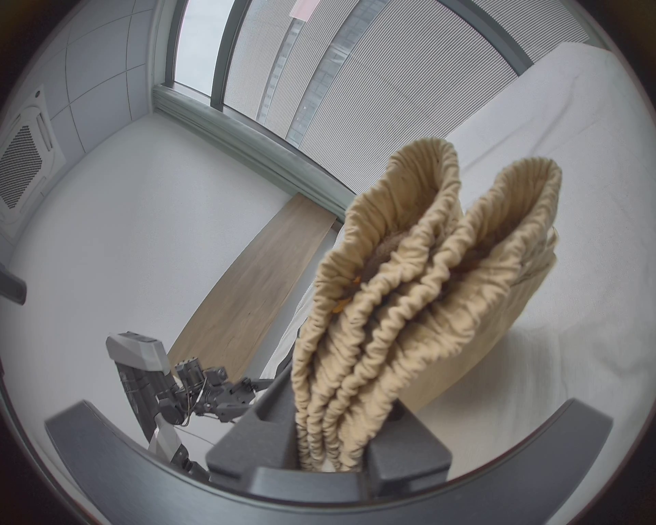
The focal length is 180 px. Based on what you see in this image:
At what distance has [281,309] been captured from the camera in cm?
100.6

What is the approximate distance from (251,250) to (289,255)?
0.25 m

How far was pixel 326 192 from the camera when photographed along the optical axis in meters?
1.28

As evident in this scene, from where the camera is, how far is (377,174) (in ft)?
3.79

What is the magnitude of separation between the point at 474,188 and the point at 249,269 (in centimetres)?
109.5

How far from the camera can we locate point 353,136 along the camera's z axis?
3.380 ft

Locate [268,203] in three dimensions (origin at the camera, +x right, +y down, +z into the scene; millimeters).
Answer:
(-464, -471, 1326)

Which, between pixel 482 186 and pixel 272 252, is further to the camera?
pixel 272 252

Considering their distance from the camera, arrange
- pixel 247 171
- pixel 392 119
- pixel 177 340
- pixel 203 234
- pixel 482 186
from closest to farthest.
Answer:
pixel 482 186 < pixel 177 340 < pixel 392 119 < pixel 203 234 < pixel 247 171

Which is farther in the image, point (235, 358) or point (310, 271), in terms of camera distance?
point (310, 271)

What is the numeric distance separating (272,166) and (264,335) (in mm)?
1194

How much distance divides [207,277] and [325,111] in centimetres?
129.6

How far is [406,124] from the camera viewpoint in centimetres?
83.4

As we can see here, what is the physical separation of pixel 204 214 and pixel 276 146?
0.71m

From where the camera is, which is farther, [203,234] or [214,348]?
[203,234]

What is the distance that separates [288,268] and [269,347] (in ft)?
1.60

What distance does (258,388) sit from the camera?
306 mm

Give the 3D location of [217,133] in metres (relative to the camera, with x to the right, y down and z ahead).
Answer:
(-0.912, -1.077, 1.113)

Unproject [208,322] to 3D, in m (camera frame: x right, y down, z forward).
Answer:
(-0.637, 0.314, 0.818)

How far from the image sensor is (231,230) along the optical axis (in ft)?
3.64

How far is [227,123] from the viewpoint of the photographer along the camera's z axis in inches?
40.84

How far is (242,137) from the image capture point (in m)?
1.10

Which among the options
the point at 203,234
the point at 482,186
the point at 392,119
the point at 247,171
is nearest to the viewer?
the point at 482,186
